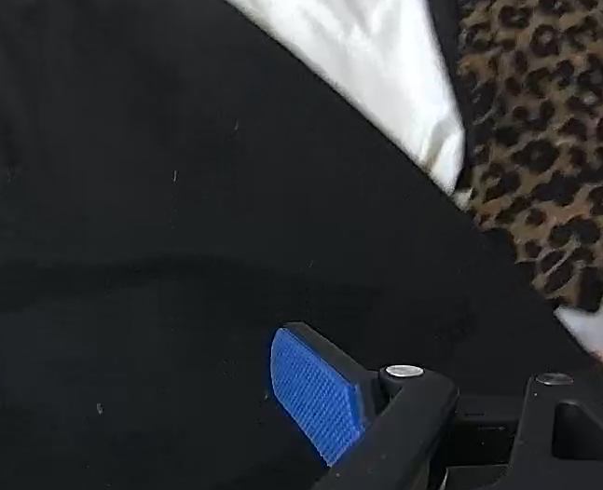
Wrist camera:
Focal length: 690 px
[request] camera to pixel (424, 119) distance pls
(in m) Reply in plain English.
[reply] The camera is separated from pixel (424, 119) by 0.444 metres.
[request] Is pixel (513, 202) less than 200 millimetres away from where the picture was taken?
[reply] nope
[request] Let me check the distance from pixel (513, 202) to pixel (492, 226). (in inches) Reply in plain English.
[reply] Measured point to point, pixel (513, 202) and pixel (492, 226) are 0.8 inches apart.
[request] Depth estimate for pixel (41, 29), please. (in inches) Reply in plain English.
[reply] Pixel (41, 29) appears at a camera distance of 17.5 inches.
